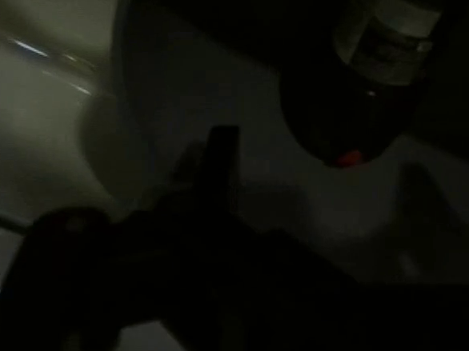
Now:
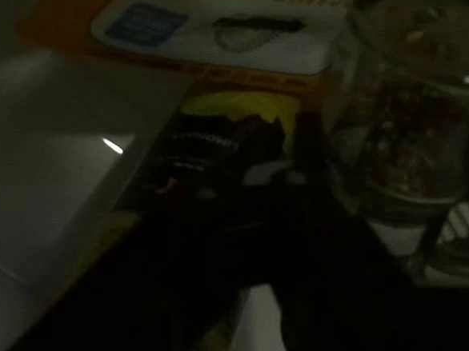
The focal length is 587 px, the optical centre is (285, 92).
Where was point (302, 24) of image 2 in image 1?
out of view
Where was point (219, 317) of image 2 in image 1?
on the gripper
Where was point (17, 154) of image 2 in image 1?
out of view
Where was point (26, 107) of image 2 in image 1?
out of view
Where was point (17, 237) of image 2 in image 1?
out of view
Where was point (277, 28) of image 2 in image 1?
out of view
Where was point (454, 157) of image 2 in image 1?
moved
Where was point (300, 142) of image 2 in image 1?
on the gripper
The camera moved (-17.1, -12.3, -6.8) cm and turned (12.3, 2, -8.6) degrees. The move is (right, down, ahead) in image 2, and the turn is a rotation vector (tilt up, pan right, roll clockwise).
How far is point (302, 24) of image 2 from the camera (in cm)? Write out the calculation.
In image 1: out of view, so can't triangulate
Depth by eye: about 22.1 cm
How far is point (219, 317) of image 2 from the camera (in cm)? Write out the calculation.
In image 1: it moves with the camera, so can't triangulate
Depth by eye: about 11.9 cm
